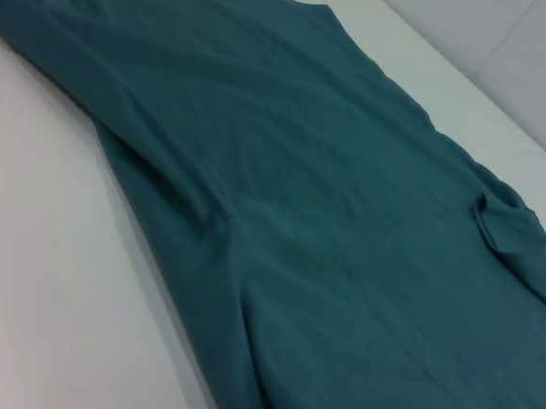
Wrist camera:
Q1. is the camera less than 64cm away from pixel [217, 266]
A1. yes

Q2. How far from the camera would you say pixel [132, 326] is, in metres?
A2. The camera is 0.247m from pixel [132, 326].

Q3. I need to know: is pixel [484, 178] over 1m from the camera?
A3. no

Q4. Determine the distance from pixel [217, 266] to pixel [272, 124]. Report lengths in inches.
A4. approx 8.0in

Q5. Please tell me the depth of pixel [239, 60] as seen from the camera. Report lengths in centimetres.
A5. Approximately 51.9cm.

